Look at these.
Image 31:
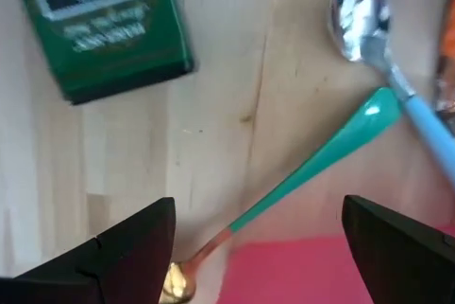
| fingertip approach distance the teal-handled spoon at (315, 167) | 5 cm. |
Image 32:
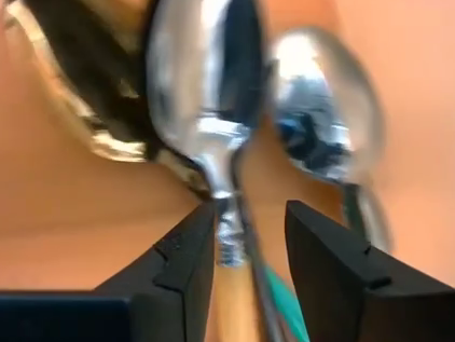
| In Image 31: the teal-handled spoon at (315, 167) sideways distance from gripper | 3 cm to the right. |
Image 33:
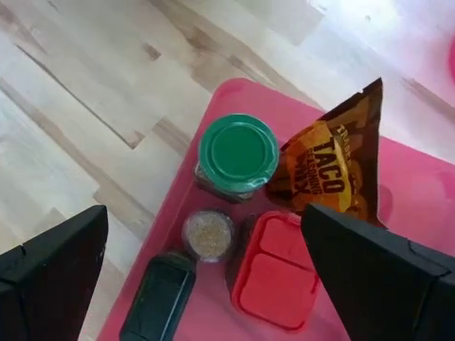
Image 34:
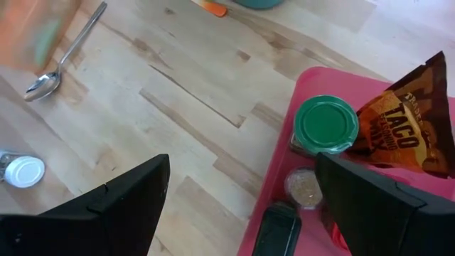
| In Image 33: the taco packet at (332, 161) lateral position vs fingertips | 8 cm to the right. |
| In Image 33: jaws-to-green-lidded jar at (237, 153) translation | 2 cm to the right, 0 cm up, 7 cm forward. |
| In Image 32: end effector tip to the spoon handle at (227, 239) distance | 1 cm. |
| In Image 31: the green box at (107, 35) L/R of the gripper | Left. |
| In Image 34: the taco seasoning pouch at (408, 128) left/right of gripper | Right. |
